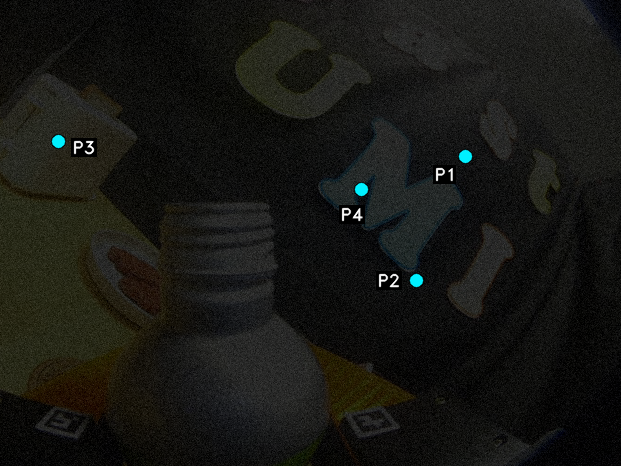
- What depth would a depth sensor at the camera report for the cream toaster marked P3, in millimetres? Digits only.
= 261
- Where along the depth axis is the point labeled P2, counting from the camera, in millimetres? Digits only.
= 731
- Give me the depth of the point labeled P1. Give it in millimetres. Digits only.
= 778
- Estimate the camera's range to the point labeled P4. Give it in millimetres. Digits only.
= 705
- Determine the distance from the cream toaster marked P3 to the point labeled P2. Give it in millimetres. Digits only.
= 781
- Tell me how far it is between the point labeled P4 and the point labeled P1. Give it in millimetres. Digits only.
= 369
